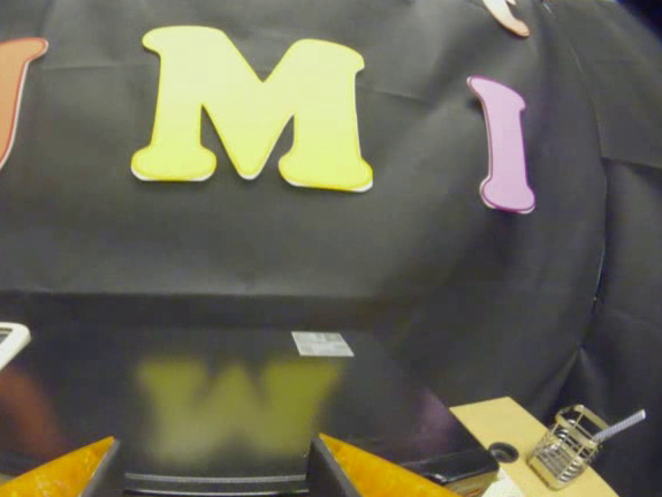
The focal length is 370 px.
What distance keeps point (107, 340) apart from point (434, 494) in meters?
0.255

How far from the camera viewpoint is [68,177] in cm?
42.0

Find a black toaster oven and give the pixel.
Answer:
[208, 388]

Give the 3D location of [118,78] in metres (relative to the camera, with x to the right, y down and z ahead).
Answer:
(-0.289, -0.313, 0.440)

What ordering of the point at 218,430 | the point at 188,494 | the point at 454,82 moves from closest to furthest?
the point at 188,494 → the point at 218,430 → the point at 454,82

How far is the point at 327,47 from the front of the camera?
55.5 cm

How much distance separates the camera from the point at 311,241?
548 mm

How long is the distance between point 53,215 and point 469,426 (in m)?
0.695

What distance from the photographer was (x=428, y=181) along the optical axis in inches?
24.00

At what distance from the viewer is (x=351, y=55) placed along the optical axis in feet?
1.867

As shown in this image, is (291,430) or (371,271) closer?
(291,430)

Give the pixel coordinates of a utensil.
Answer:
[568, 445]

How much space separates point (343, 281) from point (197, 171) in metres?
0.284

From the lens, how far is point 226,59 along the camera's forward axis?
1.635ft

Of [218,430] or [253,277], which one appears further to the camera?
[253,277]

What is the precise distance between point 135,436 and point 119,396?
43 millimetres

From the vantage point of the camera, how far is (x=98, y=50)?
1.386ft

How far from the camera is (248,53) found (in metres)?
0.512

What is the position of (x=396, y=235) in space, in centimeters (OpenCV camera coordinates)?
(10.7, -2.5, 59.4)
